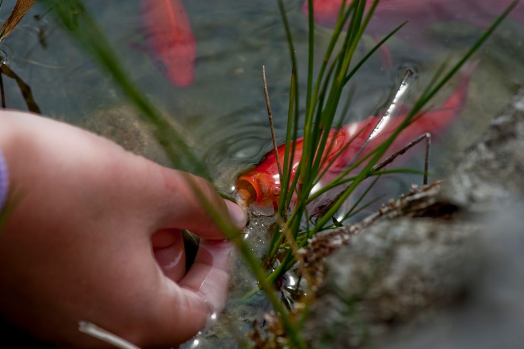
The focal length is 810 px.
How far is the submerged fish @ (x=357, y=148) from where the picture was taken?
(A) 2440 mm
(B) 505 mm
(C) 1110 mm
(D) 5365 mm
(B) 505 mm
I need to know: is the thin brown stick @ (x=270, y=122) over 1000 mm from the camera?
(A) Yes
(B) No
(B) No
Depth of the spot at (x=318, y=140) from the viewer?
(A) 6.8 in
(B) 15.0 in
(B) 15.0 in
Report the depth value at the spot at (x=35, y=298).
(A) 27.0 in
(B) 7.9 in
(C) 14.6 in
(C) 14.6 in
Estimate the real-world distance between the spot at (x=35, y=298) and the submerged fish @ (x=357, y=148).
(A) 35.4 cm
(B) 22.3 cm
(B) 22.3 cm
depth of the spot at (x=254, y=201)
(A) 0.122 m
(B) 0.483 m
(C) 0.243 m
(B) 0.483 m
